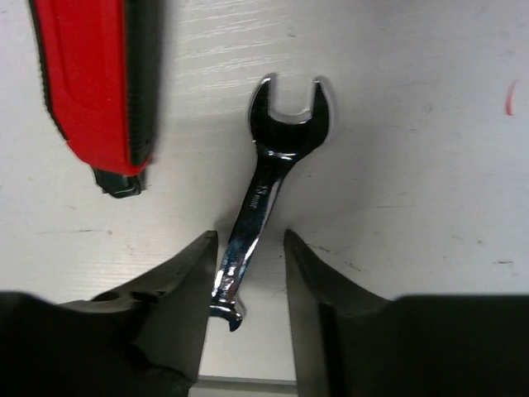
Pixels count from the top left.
the silver wrench distance along gripper axis:
9 millimeters
the silver wrench horizontal side vs hand:
right
the red-and-black utility knife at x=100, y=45 left-right relation to gripper:
left
forward gap from the jaw tips along the approach axis to the red-and-black utility knife:
7 millimeters
